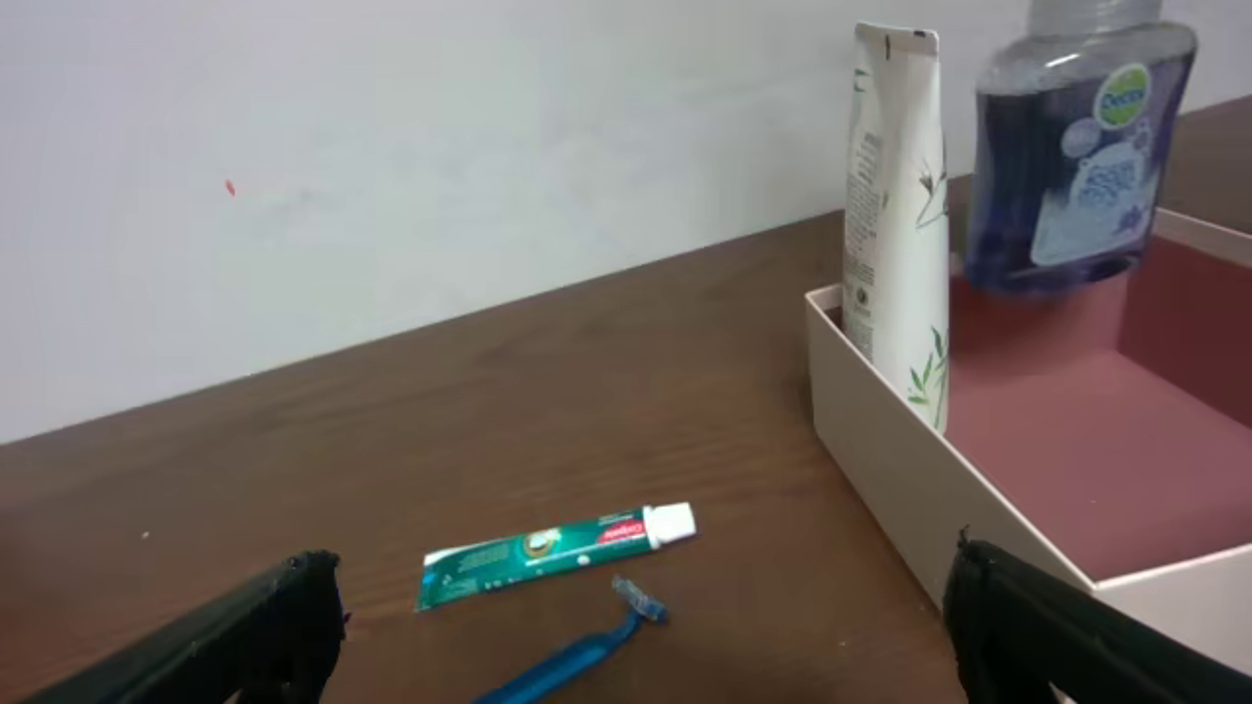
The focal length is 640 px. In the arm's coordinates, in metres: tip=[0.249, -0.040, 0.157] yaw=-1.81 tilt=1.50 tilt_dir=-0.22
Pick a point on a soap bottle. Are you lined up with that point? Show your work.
Soap bottle: pixel (1080, 87)
Spot straight below the gripper: below the picture
Error right in the picture ~ 0.169 m
Error up in the picture ~ 0.181 m
Picture right, in the arm's axes = (cos(yaw), sin(yaw)) = (cos(-1.81), sin(-1.81)) = (-0.237, -0.972)
Picture up, in the arm's axes = (-sin(yaw), cos(yaw)) = (0.972, -0.237)
Move = error right * picture right + error up * picture up = 0.169 * (-0.237, -0.972) + 0.181 * (0.972, -0.237) = (0.136, -0.207) m
Target = tip + move = (0.249, -0.040) + (0.136, -0.207) = (0.385, -0.247) m
Distance to move = sqrt(0.136**2 + (-0.207)**2) = 0.248 m
Lined up (within 0.02 m)? 0.248 >= 0.02, so no
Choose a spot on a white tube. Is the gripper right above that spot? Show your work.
White tube: pixel (896, 155)
Spot straight below the gripper: below the picture
Error right in the picture ~ 0.101 m
Error up in the picture ~ 0.174 m
Picture right, in the arm's axes = (cos(yaw), sin(yaw)) = (cos(-1.81), sin(-1.81)) = (-0.237, -0.972)
Picture up, in the arm's axes = (-sin(yaw), cos(yaw)) = (0.972, -0.237)
Move = error right * picture right + error up * picture up = 0.101 * (-0.237, -0.972) + 0.174 * (0.972, -0.237) = (0.145, -0.139) m
Target = tip + move = (0.249, -0.040) + (0.145, -0.139) = (0.394, -0.179) m
Distance to move = sqrt(0.145**2 + (-0.139)**2) = 0.201 m
Lined up (within 0.02 m)? 0.201 >= 0.02, so no
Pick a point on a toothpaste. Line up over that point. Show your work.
Toothpaste: pixel (466, 570)
Spot straight below the gripper: below the picture
Error right in the picture ~ -0.115 m
Error up in the picture ~ 0.157 m
Picture right, in the arm's axes = (cos(yaw), sin(yaw)) = (cos(-1.81), sin(-1.81)) = (-0.237, -0.972)
Picture up, in the arm's axes = (-sin(yaw), cos(yaw)) = (0.972, -0.237)
Move = error right * picture right + error up * picture up = -0.115 * (-0.237, -0.972) + 0.157 * (0.972, -0.237) = (0.180, 0.075) m
Target = tip + move = (0.249, -0.040) + (0.180, 0.075) = (0.429, 0.035) m
Distance to move = sqrt(0.180**2 + 0.075**2) = 0.195 m
Already lined up (within 0.02 m)? 0.195 >= 0.02, so no
